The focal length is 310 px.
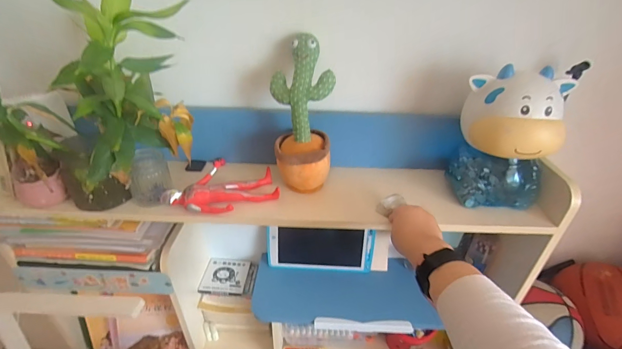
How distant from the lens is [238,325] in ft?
3.062

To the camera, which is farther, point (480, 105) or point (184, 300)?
point (184, 300)

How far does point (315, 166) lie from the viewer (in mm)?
616

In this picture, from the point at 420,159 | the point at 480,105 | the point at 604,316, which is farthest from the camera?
the point at 604,316

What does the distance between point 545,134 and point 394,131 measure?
28.6cm

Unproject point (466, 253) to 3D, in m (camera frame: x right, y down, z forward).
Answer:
(0.415, 0.212, 0.839)

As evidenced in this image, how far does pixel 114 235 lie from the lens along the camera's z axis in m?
0.628

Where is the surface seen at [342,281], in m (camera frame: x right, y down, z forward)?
(0.091, 0.316, 0.919)

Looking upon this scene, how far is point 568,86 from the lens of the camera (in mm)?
577

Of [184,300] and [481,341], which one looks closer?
[481,341]

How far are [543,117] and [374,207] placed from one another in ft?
1.050

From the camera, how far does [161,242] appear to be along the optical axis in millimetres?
657

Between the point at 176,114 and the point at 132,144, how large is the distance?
0.274 feet

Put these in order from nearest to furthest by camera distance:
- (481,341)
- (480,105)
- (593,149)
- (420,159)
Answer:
(481,341), (480,105), (420,159), (593,149)

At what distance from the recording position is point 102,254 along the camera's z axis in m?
0.673

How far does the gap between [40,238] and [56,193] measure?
0.142 m

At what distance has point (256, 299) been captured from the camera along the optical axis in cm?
84.5

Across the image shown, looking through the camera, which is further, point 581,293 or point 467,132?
point 581,293

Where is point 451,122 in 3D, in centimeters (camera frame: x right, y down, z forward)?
(29.2, -10.8, 65.1)

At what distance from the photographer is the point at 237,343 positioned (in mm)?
944

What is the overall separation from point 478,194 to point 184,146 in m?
0.567

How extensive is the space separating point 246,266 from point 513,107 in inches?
31.28

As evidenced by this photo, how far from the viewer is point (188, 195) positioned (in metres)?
0.588
